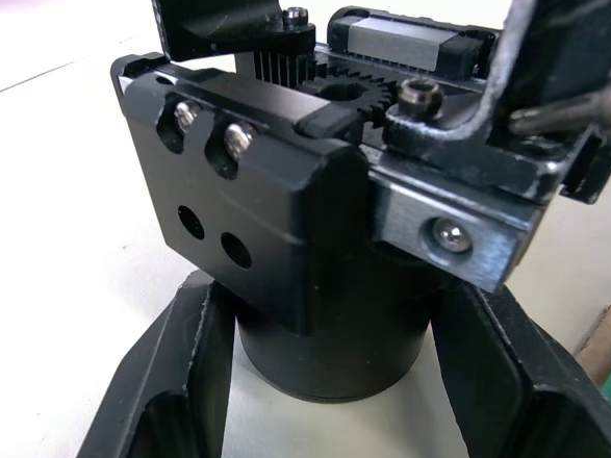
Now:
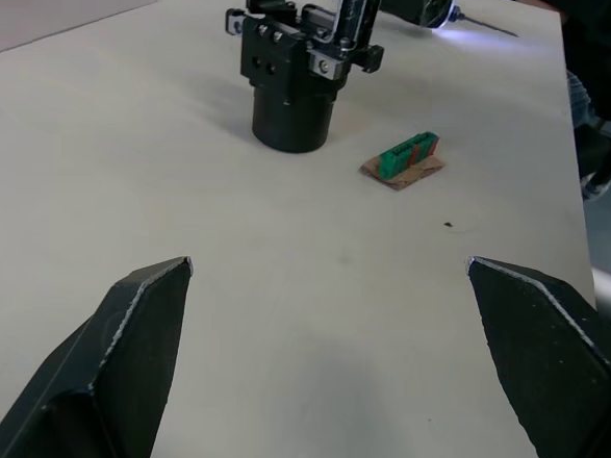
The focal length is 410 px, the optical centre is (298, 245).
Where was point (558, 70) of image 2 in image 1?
out of view
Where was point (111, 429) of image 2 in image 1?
on the gripper
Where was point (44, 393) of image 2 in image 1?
on the gripper
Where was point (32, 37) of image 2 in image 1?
out of view
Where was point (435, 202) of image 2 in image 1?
out of view
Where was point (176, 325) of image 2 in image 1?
on the gripper
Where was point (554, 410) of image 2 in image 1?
on the gripper
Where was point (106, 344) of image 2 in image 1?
on the gripper
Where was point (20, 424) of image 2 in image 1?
on the gripper
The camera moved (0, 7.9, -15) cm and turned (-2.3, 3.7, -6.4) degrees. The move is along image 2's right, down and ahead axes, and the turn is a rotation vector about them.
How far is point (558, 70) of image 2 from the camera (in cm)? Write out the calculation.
Same point in image 1: out of view, so can't triangulate
Depth ≈ 41.0 cm
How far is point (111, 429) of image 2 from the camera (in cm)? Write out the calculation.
Same point in image 1: it moves with the camera, so can't triangulate
Depth ≈ 6.1 cm
